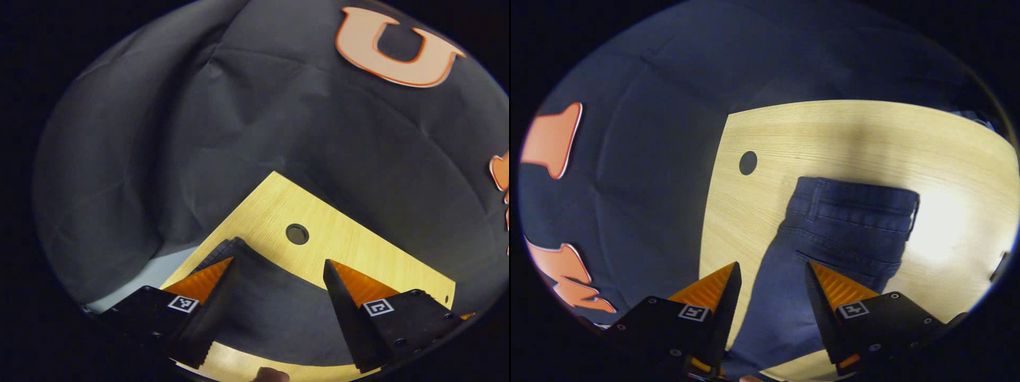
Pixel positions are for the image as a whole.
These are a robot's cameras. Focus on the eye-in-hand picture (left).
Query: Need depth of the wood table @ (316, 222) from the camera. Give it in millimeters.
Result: ~412 millimeters.
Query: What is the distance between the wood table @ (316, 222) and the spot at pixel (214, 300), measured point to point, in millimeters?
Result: ~379 millimeters.
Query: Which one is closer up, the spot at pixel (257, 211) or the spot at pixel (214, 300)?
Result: The spot at pixel (214, 300).
